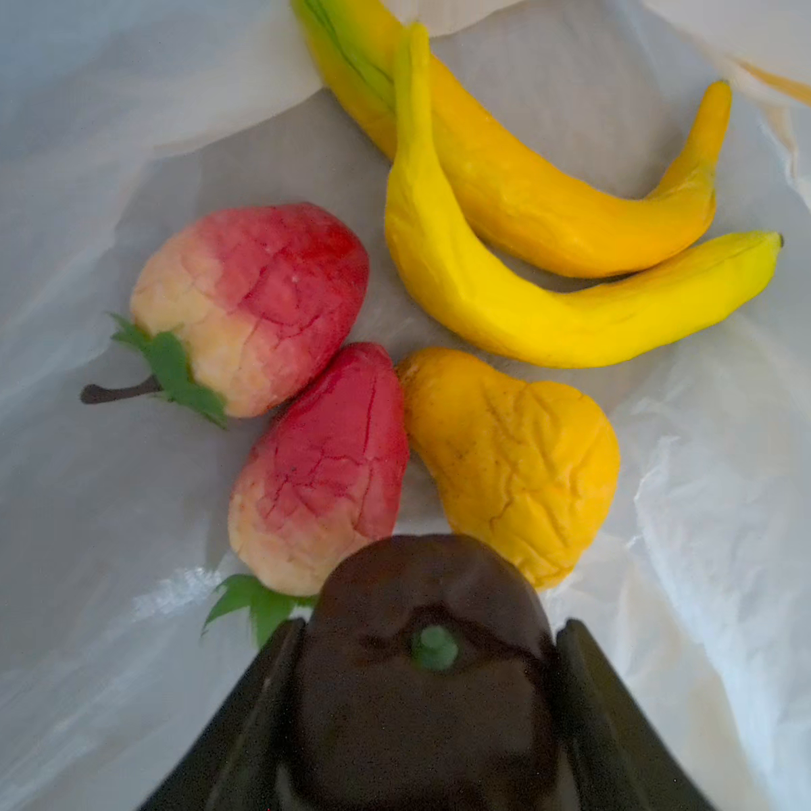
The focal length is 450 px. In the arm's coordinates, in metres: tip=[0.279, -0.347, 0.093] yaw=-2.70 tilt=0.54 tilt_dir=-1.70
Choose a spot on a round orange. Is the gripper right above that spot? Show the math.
Round orange: at (524, 467)
Where the gripper would land: (426, 654)
Offset right in the image ~ 0.041 m
Offset up in the image ~ 0.029 m
Image right, in the arm's axes = (cos(yaw), sin(yaw)) = (cos(-2.70), sin(-2.70)) = (-0.904, -0.427)
Image up, in the arm's axes = (-sin(yaw), cos(yaw)) = (0.427, -0.904)
Move = offset right * image right + offset up * image up = 0.041 * (-0.904, -0.427) + 0.029 * (0.427, -0.904) = (-0.025, -0.044) m
Target = tip + move = (0.279, -0.347) + (-0.025, -0.044) = (0.254, -0.391) m
Length of the move = sqrt((-0.025)**2 + (-0.044)**2) = 0.051 m
Lined up (within 0.02 m)? 0.051 >= 0.02, so no
